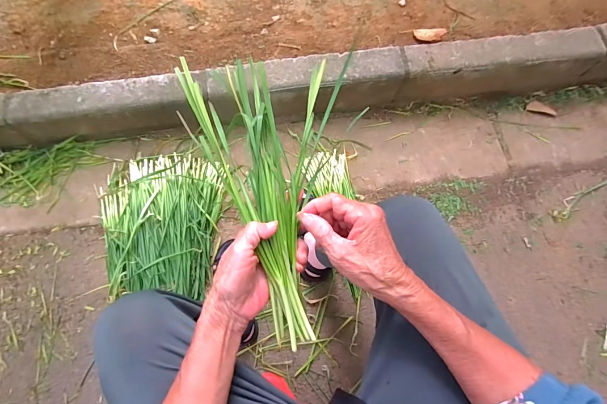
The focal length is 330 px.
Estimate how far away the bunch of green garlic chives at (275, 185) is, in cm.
36.6
